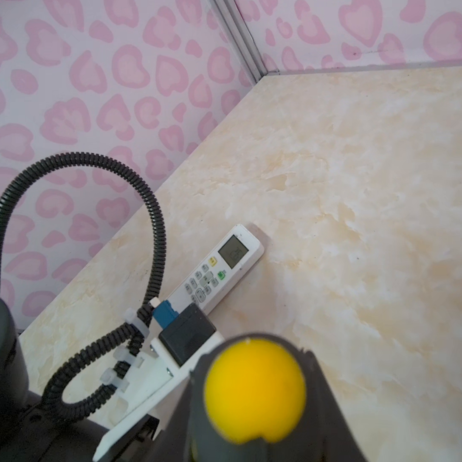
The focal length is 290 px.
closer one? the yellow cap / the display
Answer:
the yellow cap
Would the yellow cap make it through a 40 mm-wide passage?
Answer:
yes
